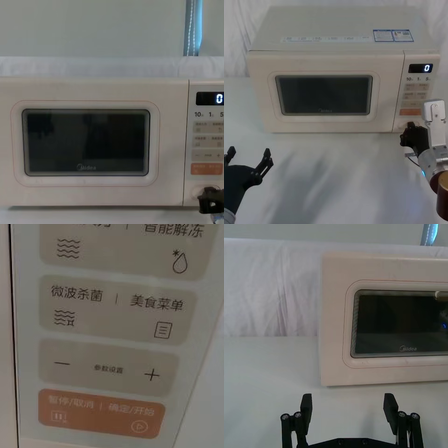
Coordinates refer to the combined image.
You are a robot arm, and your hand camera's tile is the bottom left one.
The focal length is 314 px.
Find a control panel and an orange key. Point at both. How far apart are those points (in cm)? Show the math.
Control panel: at (128, 300), depth ≈ 11.6 cm
Orange key: at (100, 413), depth ≈ 14.7 cm
Gap across the image ≈ 4.7 cm
Depth gap = 14.7 − 11.6 = 3.1 cm
Distance = √(gap across the image² + depth gap²) = √(4.7² + 3.1²) = 5.6 cm
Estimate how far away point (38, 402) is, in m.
0.15
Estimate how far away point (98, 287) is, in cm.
11.4
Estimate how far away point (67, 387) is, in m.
0.14
